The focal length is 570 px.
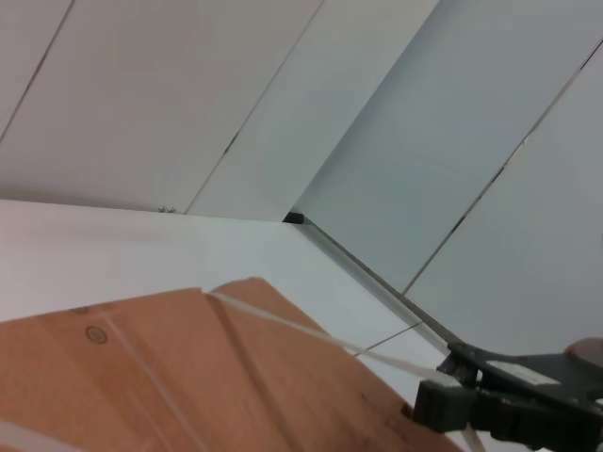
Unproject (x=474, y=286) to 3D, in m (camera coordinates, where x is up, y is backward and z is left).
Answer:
(-0.128, -1.269, -0.394)

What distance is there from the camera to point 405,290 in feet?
4.44

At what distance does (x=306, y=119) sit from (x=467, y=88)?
0.37 meters

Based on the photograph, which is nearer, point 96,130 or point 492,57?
point 96,130

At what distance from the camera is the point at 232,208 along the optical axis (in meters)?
1.21

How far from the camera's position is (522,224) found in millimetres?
1217

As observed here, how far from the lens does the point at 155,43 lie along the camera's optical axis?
0.79 m

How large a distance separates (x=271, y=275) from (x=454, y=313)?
0.46 metres

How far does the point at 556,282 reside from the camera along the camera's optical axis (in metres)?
1.19

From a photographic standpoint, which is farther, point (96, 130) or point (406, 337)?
point (406, 337)

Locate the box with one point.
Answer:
[189, 378]

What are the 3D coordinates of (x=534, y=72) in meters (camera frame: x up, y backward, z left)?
(0.325, -1.199, -0.495)

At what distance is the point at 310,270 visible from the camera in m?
1.25

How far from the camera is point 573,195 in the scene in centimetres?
117.1

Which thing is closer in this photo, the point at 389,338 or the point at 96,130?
the point at 96,130

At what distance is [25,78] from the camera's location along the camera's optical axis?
690 millimetres

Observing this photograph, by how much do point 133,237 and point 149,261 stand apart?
0.06m

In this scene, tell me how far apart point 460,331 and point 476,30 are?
0.66 metres
